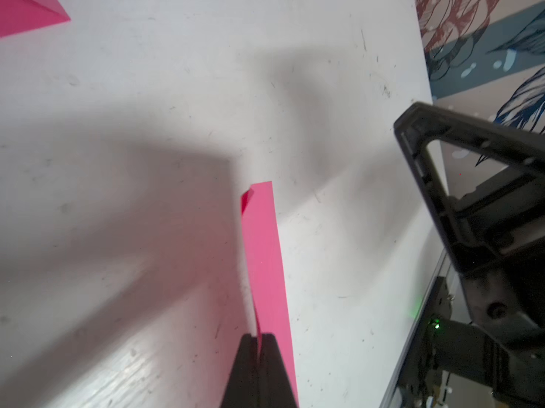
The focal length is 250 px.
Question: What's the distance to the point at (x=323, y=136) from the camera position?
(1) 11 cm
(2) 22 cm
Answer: (2)

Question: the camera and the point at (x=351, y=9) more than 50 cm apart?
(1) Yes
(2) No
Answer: (2)

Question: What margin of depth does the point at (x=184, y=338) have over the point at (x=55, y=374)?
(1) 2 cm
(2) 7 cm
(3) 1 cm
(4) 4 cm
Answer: (4)

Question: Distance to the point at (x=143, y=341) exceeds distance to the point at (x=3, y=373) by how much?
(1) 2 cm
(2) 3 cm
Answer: (2)

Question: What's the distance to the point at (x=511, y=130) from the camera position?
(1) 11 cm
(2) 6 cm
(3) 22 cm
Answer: (1)

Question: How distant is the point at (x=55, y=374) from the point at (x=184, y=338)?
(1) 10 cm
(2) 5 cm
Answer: (2)

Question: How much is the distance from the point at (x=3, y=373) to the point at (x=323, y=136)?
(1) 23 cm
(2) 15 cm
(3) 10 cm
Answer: (1)

